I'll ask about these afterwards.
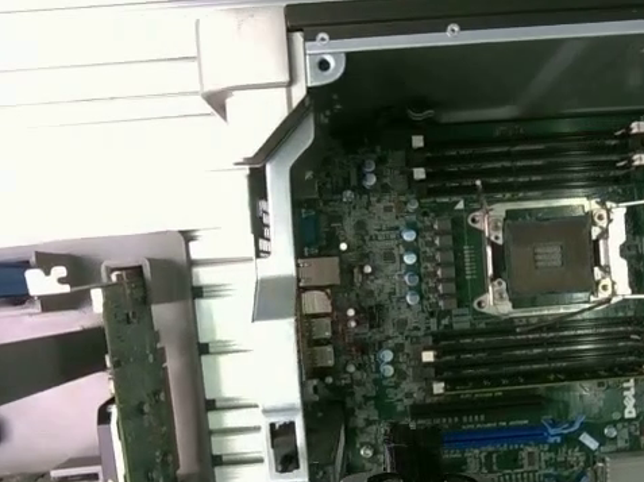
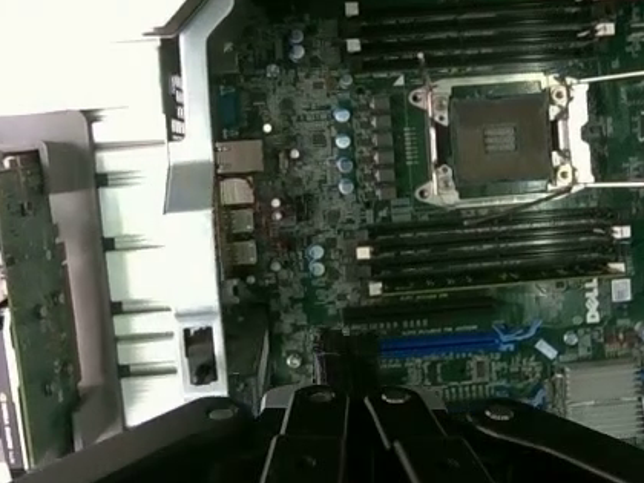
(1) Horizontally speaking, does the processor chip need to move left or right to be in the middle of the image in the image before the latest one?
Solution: Left.
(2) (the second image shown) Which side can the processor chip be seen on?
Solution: Right.
